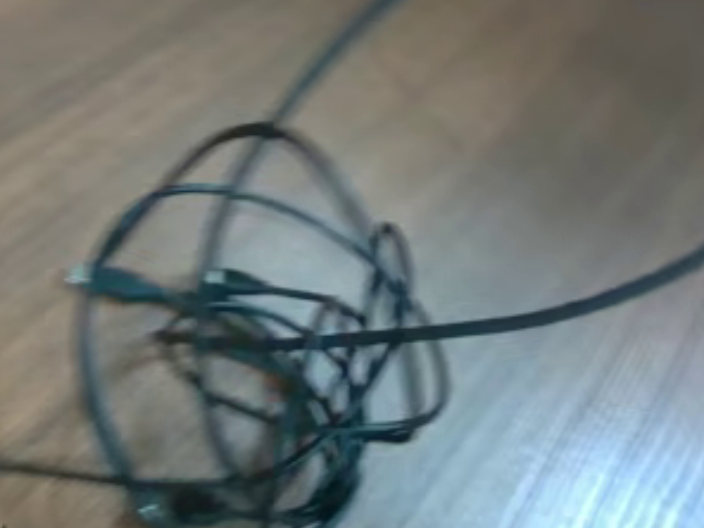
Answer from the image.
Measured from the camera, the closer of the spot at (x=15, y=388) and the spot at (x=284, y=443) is the spot at (x=15, y=388).
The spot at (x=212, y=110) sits 37.4 centimetres from the camera.
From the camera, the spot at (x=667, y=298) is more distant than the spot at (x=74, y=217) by 17.7 centimetres.
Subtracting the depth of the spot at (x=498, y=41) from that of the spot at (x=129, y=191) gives -18.4 centimetres.
